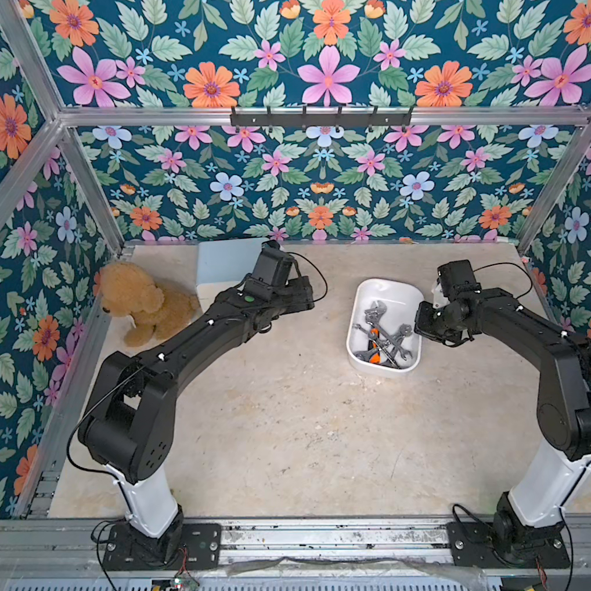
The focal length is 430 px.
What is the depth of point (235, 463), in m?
0.85
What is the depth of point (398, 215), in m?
1.20
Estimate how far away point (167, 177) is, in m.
1.09
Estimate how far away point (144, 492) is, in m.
0.55
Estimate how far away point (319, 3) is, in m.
0.79
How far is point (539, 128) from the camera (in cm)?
99.3
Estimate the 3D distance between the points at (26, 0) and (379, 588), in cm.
122.1
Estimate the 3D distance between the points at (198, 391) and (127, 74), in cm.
69.4
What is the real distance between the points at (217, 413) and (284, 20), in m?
0.81
